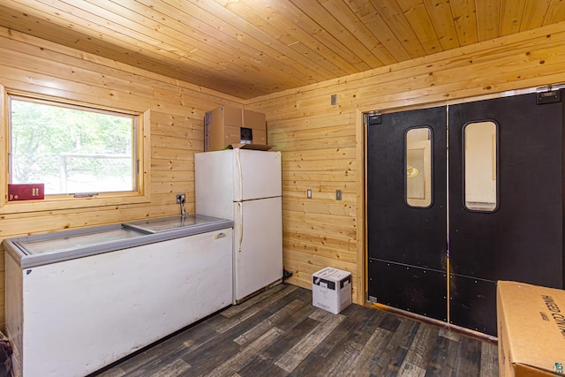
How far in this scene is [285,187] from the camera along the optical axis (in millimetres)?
3623

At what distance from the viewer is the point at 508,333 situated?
3.15 feet

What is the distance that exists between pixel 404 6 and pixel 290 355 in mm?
2639

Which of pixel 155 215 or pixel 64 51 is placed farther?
pixel 155 215

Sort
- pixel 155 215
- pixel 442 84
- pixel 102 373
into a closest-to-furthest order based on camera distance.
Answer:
pixel 102 373 → pixel 442 84 → pixel 155 215

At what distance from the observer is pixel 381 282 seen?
292 cm

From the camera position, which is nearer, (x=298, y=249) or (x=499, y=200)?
(x=499, y=200)

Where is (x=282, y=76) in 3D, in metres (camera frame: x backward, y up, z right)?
(-3.07, 1.24, 0.00)

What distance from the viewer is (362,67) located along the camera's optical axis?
2826 mm

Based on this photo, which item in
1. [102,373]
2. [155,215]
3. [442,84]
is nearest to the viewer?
[102,373]

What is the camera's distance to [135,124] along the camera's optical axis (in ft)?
9.55

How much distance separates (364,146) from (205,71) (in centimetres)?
185

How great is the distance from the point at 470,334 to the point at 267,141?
9.79 feet

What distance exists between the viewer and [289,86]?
3.44 meters

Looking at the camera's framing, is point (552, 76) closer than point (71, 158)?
Yes

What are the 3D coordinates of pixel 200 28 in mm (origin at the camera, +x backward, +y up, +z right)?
(-2061, 1187, -607)

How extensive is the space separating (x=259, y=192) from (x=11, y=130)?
2183mm

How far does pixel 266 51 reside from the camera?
8.07ft

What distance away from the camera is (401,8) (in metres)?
1.84

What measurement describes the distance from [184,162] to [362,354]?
264cm

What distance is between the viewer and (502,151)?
7.38ft

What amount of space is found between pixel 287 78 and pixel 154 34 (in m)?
1.43

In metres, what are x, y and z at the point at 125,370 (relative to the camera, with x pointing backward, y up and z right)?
(-2.03, -1.33, -1.15)
